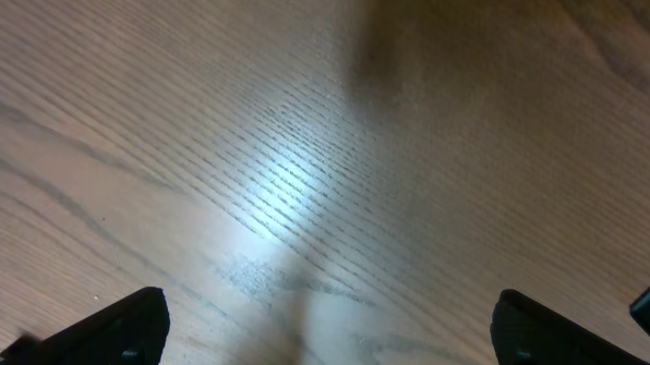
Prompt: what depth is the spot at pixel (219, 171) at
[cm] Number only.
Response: 21.9

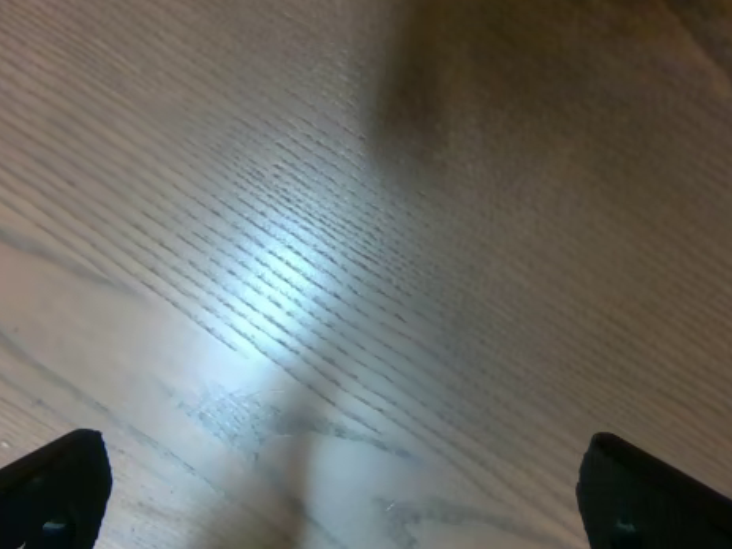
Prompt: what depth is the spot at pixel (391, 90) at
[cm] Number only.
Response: 18.5

